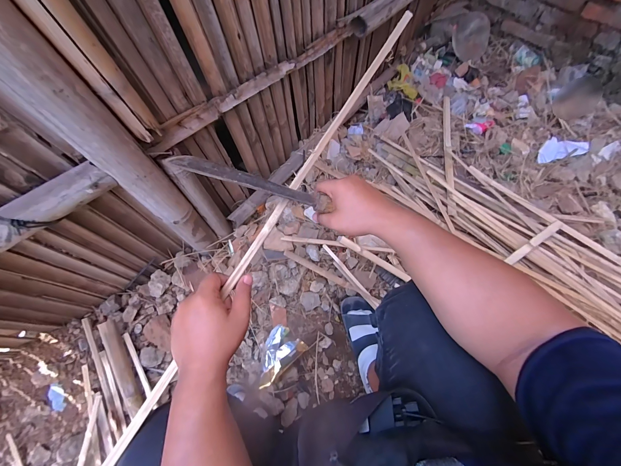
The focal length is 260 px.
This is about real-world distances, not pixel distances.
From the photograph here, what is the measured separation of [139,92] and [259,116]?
294 millimetres

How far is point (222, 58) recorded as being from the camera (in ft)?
1.738

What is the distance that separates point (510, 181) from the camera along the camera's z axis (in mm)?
872

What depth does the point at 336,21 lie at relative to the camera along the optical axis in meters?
0.708

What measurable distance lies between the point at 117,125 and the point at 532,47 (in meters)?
1.510

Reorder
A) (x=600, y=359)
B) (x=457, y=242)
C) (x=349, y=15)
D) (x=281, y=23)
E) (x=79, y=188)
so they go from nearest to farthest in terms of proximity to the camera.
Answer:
1. (x=600, y=359)
2. (x=457, y=242)
3. (x=79, y=188)
4. (x=281, y=23)
5. (x=349, y=15)

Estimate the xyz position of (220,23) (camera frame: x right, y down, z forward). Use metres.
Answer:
(-0.170, -0.395, 0.492)

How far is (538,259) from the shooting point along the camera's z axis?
2.386 ft

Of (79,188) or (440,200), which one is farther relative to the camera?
(440,200)

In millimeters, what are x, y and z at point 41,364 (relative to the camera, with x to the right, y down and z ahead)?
(-621, 304, 602)

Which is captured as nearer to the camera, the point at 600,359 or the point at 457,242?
the point at 600,359

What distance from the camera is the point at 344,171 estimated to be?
0.923 m

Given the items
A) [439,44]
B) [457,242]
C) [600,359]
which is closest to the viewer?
[600,359]

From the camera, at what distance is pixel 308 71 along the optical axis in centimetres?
73.9

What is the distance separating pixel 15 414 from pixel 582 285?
1.411 m

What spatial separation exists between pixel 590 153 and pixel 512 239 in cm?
50.3

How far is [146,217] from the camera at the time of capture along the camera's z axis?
63.6 cm

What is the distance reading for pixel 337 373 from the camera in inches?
27.28

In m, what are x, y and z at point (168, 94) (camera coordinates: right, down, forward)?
(-0.269, -0.262, 0.495)

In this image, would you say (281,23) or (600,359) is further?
(281,23)

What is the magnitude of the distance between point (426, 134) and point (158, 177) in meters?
0.905

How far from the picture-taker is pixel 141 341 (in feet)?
2.176

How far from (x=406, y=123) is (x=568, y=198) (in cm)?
56.6
